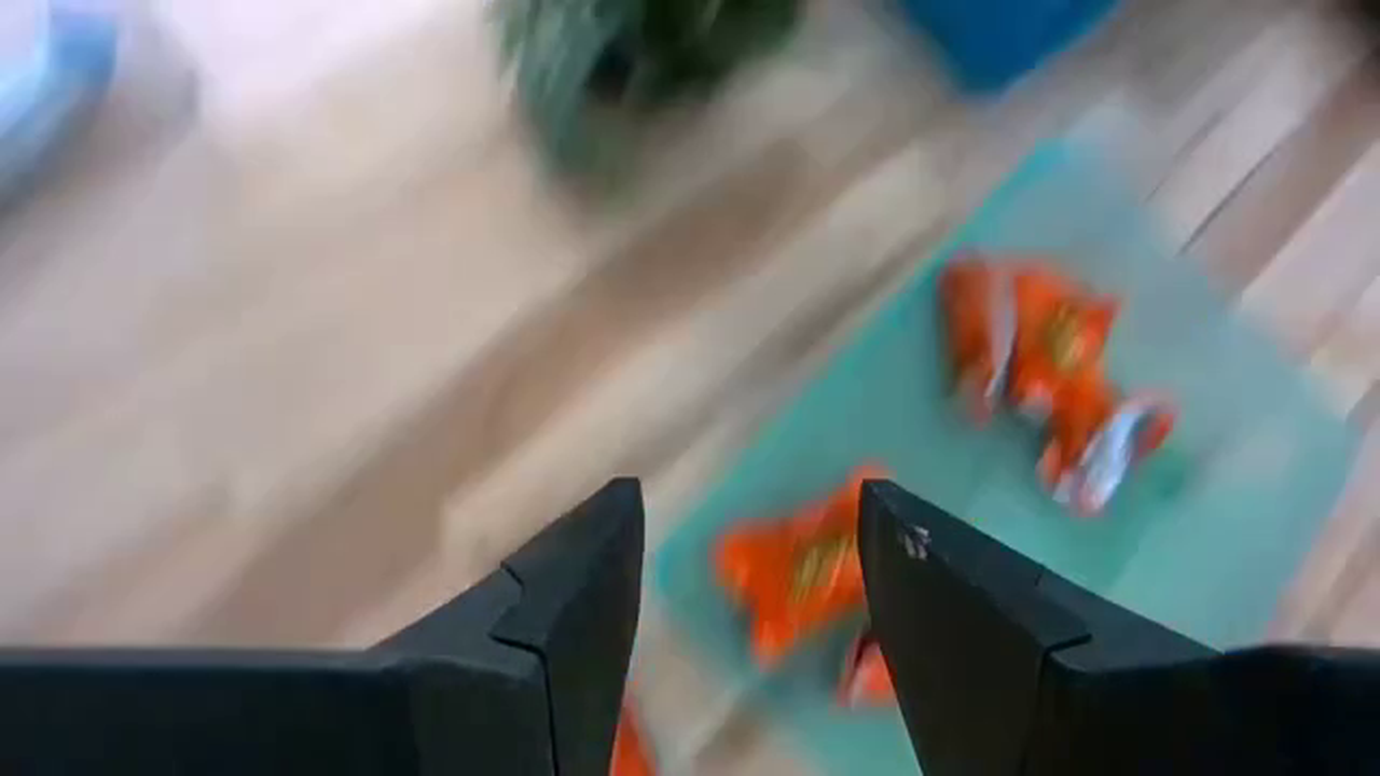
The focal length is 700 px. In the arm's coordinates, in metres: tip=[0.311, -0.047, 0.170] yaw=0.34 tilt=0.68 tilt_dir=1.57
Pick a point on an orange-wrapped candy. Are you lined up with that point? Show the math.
Orange-wrapped candy: pixel (788, 570)
Going straight down, the gripper lands at: (604, 566)
Gap right in the picture ≈ 0.069 m
Gap up in the picture ≈ -0.001 m
Picture right, in the arm's axes = (cos(yaw), sin(yaw)) = (cos(0.34), sin(0.34)) = (0.943, 0.333)
Picture up, in the arm's axes = (-sin(yaw), cos(yaw)) = (-0.333, 0.943)
Move = gap right * picture right + gap up * picture up = 0.069 * (0.943, 0.333) + (-0.001) * (-0.333, 0.943) = (0.065, 0.022) m
New position = tip + move = (0.311, -0.047) + (0.065, 0.022) = (0.376, -0.025) m
Length of the move = sqrt(0.065^2 + 0.022^2) = 0.069 m
Lined up (within 0.02 m)? 0.069 >= 0.02, so no
